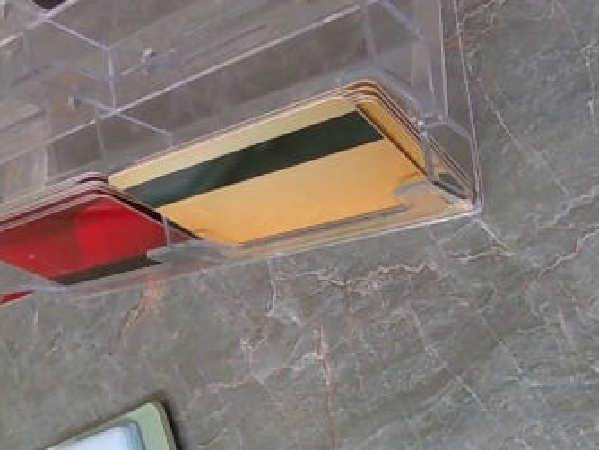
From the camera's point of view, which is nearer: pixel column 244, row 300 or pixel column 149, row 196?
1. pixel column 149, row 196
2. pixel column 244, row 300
1
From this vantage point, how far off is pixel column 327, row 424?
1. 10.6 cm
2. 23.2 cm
2
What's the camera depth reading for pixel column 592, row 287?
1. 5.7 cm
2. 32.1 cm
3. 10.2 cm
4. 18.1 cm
4
